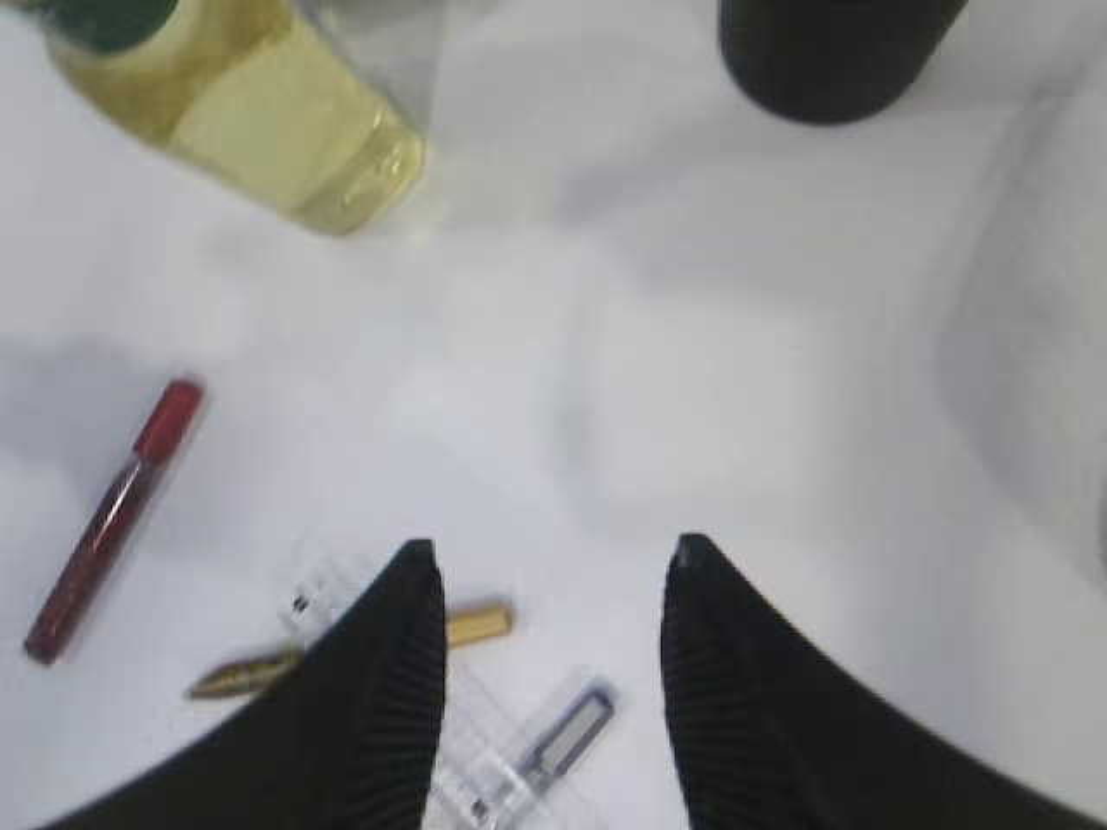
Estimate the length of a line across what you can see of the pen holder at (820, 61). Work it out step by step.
Real size ≈ 7.0 cm
Opposite edges: (727, 62), (924, 62)
Apparent size = 924 - 727 = 197 px
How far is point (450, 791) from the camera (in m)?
0.324
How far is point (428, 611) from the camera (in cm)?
10.3
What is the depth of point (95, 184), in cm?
36.7
